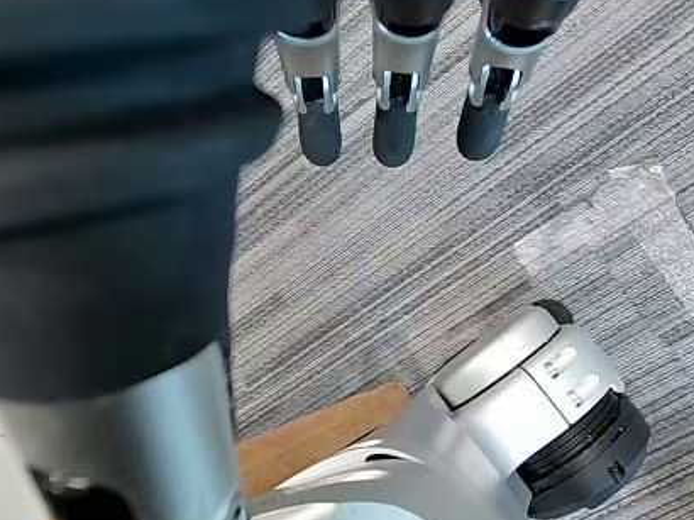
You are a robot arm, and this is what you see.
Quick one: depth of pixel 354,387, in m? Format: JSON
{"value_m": 0.684}
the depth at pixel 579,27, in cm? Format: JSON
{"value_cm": 59.1}
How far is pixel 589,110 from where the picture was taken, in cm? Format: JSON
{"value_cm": 58.3}
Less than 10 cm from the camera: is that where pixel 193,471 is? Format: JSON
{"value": true}
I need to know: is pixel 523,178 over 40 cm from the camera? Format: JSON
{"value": true}
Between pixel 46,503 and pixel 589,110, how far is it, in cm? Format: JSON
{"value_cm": 64.1}
